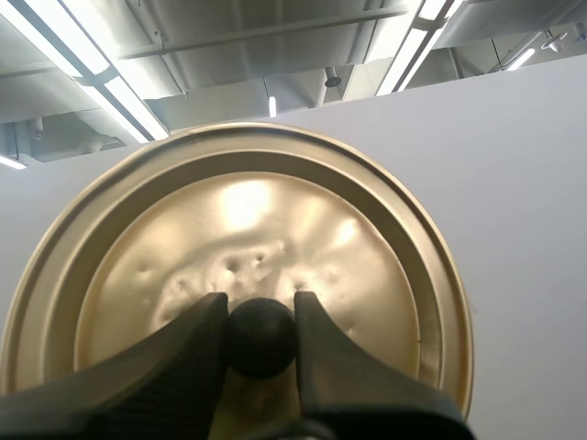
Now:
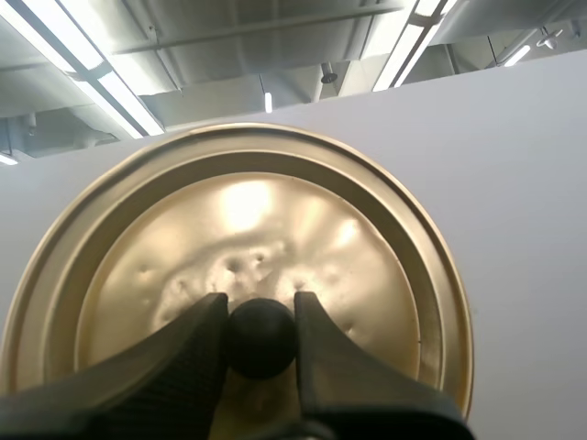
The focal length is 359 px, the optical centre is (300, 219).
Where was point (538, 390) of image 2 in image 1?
[544, 396]
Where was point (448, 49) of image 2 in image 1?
[451, 53]
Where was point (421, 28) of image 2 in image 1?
[425, 32]
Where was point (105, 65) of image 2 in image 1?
[110, 70]
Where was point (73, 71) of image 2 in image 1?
[80, 75]
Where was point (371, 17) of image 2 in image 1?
[374, 21]
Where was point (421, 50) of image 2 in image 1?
[425, 54]
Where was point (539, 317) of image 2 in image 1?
[544, 322]
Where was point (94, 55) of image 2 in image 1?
[100, 60]
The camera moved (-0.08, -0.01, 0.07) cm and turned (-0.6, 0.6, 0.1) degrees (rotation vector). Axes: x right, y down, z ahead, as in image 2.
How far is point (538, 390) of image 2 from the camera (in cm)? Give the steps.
In image 1: (544, 396)
Lens distortion: small
With the camera's turn undone = (544, 396) rotated by (0.6, -0.6, -0.1) degrees = (538, 390)
Disparity in x = 538 - 538 = 0 px, too small to triangulate
Depth by eye ~ 30.2 cm
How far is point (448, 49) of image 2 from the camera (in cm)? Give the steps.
In image 1: (451, 53)
Lens distortion: small
With the camera's turn undone = (451, 53) rotated by (0.6, -0.6, -0.1) degrees = (447, 49)
Disparity in x = 447 - 448 = -1 px, too small to triangulate
Depth by eye ~ 312.9 cm
